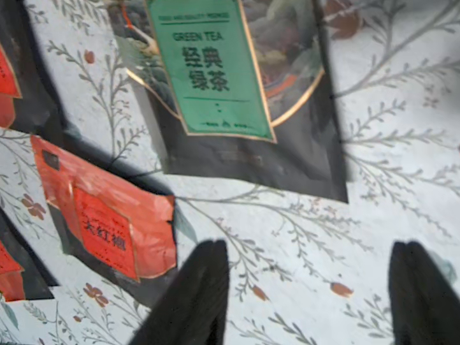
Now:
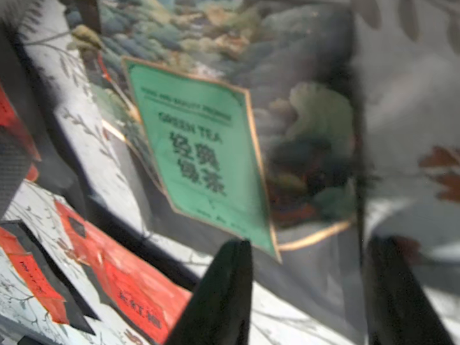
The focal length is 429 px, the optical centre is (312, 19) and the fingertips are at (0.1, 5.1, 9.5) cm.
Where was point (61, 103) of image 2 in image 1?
[46, 36]
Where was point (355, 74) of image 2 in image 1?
out of view
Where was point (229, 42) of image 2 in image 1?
out of view
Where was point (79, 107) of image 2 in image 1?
[65, 37]
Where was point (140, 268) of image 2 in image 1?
[110, 184]
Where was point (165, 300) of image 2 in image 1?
[131, 210]
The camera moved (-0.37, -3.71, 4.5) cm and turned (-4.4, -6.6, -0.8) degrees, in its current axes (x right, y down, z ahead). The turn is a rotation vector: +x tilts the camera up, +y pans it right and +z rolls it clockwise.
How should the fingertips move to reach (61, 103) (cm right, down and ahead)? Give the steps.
Same point in image 1: (46, 36)
Lens distortion: small
Without the rotation = (46, 36) rotated by (4.4, 6.6, 0.8) degrees = (110, 0)
Disparity in y = 0 - 103 = -103 px
Pixels from centre = 0 - 19 = -19 px
Depth = (focal length · move down - pixels from centre · move ahead) / disparity = (429 · (-3.71) - (-19) · 4.5) / (-103) = (-1591.59 - (-85.5)) / (-103) = -1506.09 / (-103) = 14.6 cm
Right of the camera ≈ -8.5 cm
Down from the camera ≈ 2.7 cm
Offset = (right, down, depth) - fingertips = (-8.5, 2.7, 14.6) - (0.1, 5.1, 9.5) = (-8.6, -2.4, 5.1) cm
Would the fingertips close on that exact spot? no
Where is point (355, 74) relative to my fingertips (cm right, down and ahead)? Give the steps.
Same point in image 1: out of view, so can't triangulate
Depth by eye ≈ 7.9 cm
Right of the camera = (x - centre x) · depth / focal length = (355 - 312) · 7.9 / 429 = 0.8 cm
Down from the camera = (y - centre y) · depth / focal length = (74 - 19) · 7.9 / 429 = 1.0 cm
Offset = (right, down, depth) - fingertips = (0.8, 1.0, 7.9) - (0.1, 5.1, 9.5) = (0.7, -4.1, -1.6) cm
Would the fingertips close on that exact spot? no
